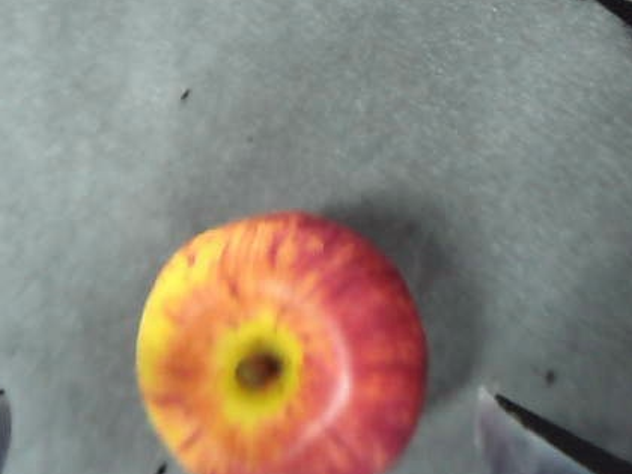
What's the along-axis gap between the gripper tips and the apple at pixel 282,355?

0.6 inches

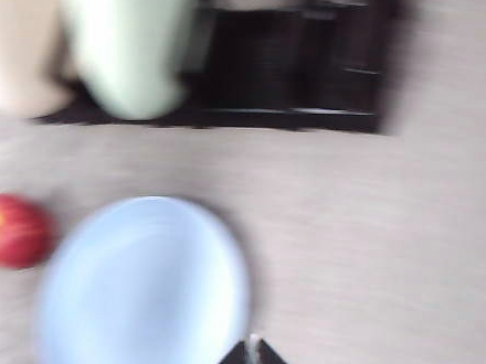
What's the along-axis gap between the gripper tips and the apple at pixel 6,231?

12.2 inches

